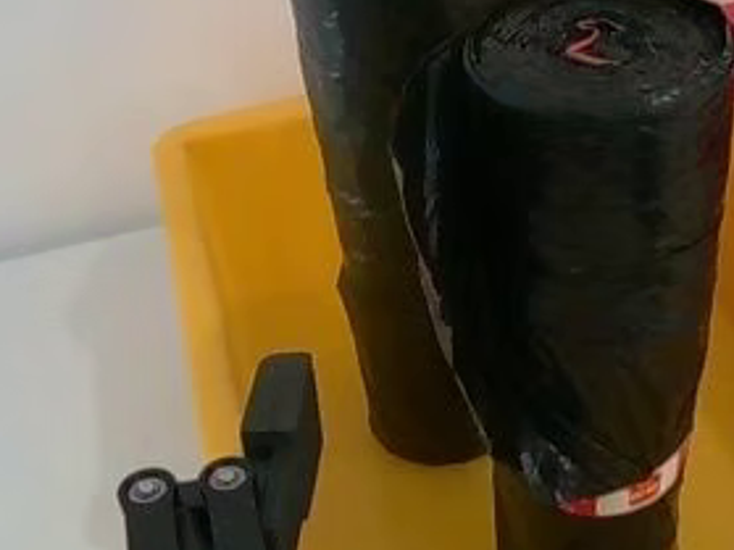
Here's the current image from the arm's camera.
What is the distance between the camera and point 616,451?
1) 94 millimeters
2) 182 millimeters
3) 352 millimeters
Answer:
2)
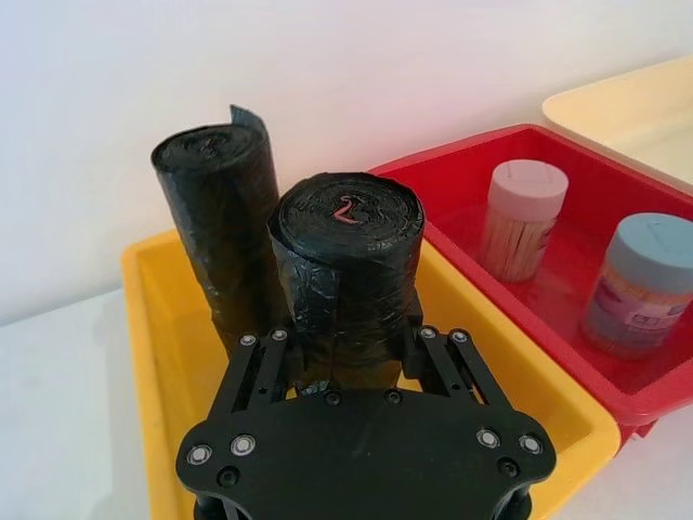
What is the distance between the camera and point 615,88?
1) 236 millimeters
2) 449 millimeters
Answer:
2)
